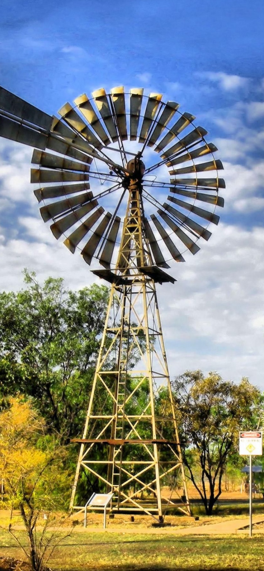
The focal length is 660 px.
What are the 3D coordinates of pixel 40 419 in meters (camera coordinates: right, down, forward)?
(-2.96, 4.33, 21.20)

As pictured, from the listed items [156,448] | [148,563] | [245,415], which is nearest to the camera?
[148,563]

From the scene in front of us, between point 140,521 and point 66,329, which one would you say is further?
point 66,329

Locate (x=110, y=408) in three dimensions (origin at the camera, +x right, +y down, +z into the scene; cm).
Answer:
(-118, 664, 3555)

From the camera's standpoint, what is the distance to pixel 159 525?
69.1 ft

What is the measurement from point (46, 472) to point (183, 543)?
5455 mm

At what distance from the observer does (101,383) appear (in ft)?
121

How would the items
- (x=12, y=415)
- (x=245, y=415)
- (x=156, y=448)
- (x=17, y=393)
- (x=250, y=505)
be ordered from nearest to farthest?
(x=250, y=505) → (x=12, y=415) → (x=156, y=448) → (x=245, y=415) → (x=17, y=393)

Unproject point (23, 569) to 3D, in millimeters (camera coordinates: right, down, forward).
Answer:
(-1699, 4451, 10318)

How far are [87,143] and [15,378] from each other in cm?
2350

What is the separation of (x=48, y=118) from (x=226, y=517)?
20893mm

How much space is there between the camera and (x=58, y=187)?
80.8 feet

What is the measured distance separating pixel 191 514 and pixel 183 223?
11.4m

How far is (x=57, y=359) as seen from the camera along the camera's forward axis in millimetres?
36457

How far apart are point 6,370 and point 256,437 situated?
22.3 m

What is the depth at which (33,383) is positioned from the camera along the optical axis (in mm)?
36400

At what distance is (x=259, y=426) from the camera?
2636 centimetres

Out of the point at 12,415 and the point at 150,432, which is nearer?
the point at 12,415

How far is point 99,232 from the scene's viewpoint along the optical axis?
1047 inches

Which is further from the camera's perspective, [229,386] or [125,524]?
[229,386]

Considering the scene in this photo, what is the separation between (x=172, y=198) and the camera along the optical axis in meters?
26.4

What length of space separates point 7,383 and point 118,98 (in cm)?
1841

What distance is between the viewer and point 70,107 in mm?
23898
